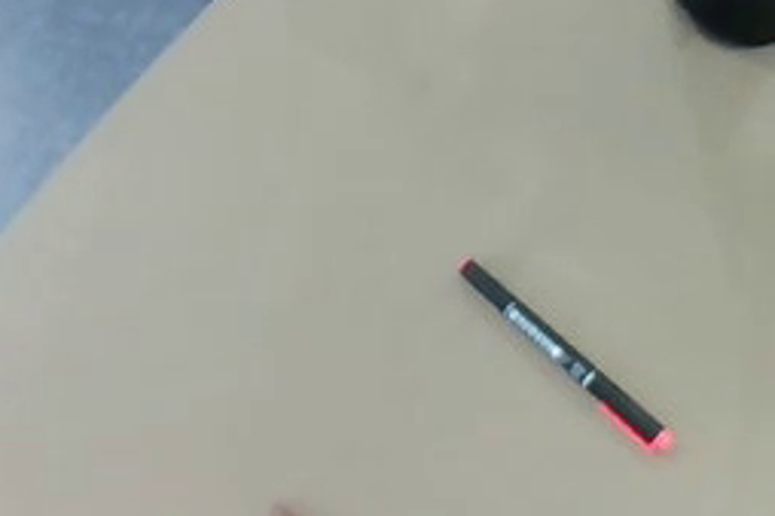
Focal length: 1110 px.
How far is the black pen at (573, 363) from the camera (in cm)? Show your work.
True size ~ 13.4 cm
Opposite edges: (465, 265), (668, 450)
Size in the image = sqrt((668 - 465)**2 + (450 - 265)**2) = 275 px
Distance from the camera = focal length * true size / size in the image = 1110 * 13.4 / 275 = 54.1 cm
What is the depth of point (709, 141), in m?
0.575
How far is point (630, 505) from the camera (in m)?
0.509
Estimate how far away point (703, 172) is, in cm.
57.0
